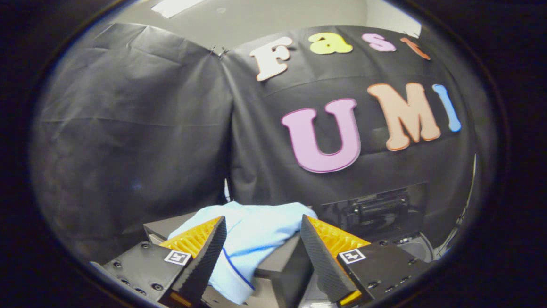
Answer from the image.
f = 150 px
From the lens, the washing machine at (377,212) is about 31.7 centimetres away.
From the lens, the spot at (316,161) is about 58.6 centimetres away.
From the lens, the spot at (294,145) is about 62.4 centimetres away.
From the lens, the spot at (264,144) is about 67.7 centimetres away.
